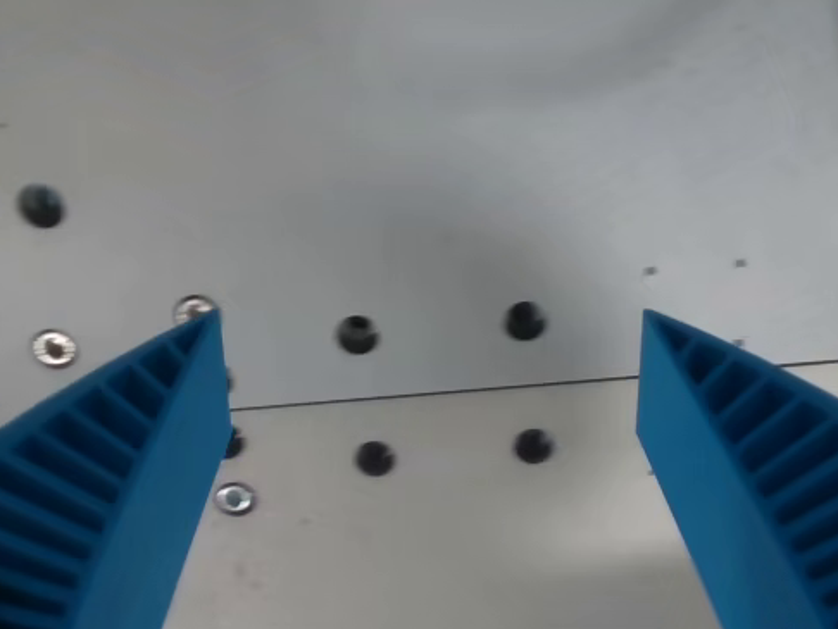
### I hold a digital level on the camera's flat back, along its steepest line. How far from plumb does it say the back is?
66°.

